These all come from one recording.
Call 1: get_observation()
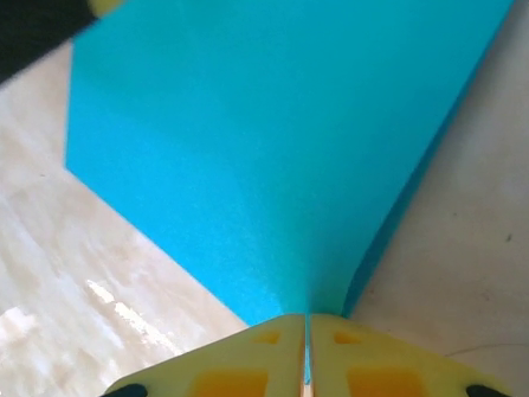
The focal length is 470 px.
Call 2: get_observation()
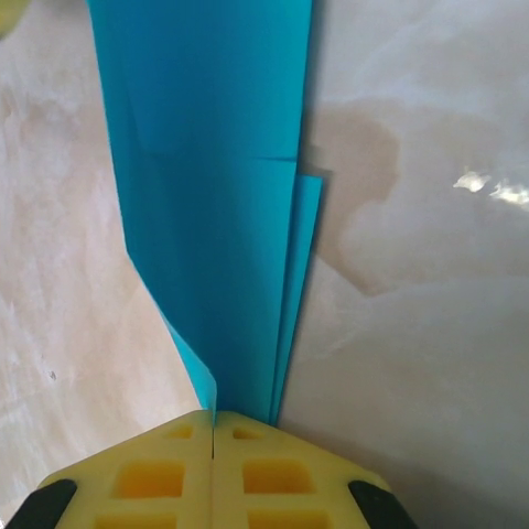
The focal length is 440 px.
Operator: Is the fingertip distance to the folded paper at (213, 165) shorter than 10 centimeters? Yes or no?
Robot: Yes.
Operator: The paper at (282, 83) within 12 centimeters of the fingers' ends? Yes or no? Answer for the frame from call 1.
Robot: Yes.
